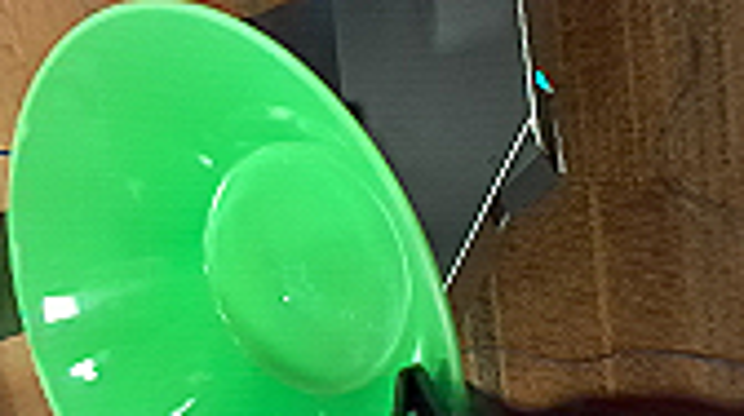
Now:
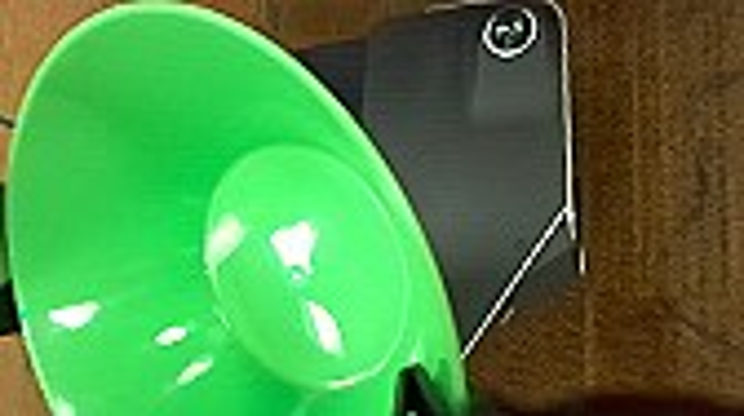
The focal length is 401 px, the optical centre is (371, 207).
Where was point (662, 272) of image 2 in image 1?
[661, 152]
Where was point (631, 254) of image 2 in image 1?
[629, 140]
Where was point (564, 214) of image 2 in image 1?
[528, 125]
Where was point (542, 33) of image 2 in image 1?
out of view
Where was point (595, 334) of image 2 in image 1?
[601, 222]
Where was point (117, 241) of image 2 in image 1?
[144, 230]
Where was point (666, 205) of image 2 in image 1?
[661, 85]
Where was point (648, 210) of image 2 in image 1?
[643, 93]
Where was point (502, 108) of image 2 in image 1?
[463, 31]
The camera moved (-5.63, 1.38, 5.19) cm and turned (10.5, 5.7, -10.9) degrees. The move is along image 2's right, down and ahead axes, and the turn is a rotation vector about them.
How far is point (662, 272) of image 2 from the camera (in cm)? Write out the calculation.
Same point in image 1: (661, 152)
Lens distortion: small
With the camera's turn undone = (661, 152) rotated by (-10.5, -5.7, 10.9) degrees = (603, 275)
Parallax in x = 603 - 662 = -59 px
Pixels from centre = 603 - 371 = 232 px
Depth = (focal length * move right - pixels from centre * move ahead) / parallax = (401 * (-5.63) - 232 * 5.19) / (-59) = (-2257.63 - 1204.08) / (-59) = -3461.71 / (-59) = 58.7 cm
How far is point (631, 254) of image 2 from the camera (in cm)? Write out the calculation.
Same point in image 1: (629, 140)
Lens distortion: small
With the camera's turn undone = (629, 140) rotated by (-10.5, -5.7, 10.9) degrees = (576, 259)
Parallax in x = 576 - 631 = -55 px
Pixels from centre = 576 - 371 = 205 px
Depth = (focal length * move right - pixels from centre * move ahead) / parallax = (401 * (-5.63) - 205 * 5.19) / (-55) = (-2257.63 - 1063.95) / (-55) = -3321.58 / (-55) = 60.4 cm
